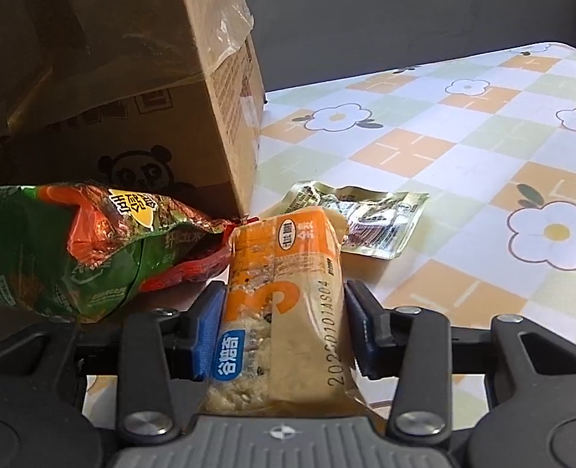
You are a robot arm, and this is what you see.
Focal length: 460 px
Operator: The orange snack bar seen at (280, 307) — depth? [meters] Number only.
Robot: 0.119
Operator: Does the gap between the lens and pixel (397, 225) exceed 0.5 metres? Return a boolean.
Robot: false
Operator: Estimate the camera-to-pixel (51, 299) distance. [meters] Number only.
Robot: 0.173
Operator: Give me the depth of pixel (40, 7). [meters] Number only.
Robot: 0.193
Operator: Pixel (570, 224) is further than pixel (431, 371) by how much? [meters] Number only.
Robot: 0.141
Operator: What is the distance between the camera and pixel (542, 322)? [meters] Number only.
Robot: 0.174
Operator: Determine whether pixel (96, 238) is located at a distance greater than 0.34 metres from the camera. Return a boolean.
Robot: false
